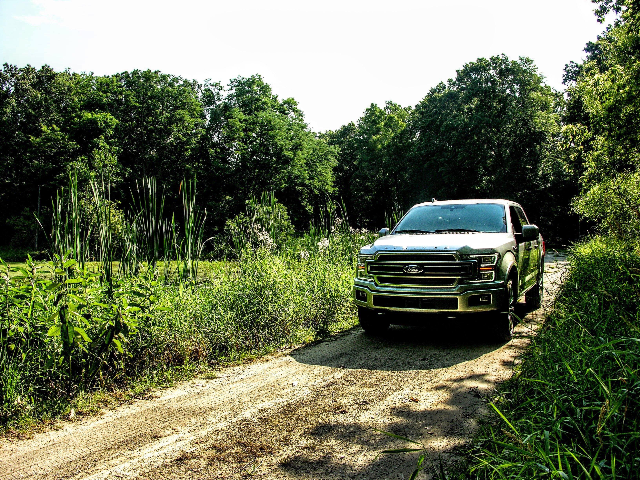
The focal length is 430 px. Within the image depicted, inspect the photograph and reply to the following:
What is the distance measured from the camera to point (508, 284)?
583cm

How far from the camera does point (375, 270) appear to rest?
632 cm

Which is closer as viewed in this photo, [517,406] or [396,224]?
[517,406]

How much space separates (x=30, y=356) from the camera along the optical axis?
403 cm

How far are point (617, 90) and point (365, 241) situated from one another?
10.9 metres

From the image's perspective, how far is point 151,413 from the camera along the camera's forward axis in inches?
156

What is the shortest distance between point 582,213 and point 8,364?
2108cm

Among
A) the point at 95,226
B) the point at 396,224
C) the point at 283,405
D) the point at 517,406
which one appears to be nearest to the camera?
the point at 517,406

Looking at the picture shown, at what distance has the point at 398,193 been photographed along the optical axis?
173 ft

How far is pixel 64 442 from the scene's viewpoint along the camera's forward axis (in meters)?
3.42

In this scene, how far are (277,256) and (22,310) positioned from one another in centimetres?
439

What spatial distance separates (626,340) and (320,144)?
46.3 m

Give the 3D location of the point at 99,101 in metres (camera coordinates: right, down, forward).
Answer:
(-20.45, -12.79, 40.03)

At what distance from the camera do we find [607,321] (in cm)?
394

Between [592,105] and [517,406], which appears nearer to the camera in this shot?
[517,406]

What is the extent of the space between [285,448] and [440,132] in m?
41.4

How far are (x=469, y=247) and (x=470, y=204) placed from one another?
79.1 inches

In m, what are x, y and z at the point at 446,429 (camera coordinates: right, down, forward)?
(1.00, 1.50, 3.41)

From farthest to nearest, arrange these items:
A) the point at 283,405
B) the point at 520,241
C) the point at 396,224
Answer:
the point at 396,224, the point at 520,241, the point at 283,405

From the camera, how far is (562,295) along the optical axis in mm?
6328

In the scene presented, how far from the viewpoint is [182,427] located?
3.64 metres

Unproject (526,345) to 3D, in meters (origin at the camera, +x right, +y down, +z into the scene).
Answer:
(2.67, 1.37, 5.59)
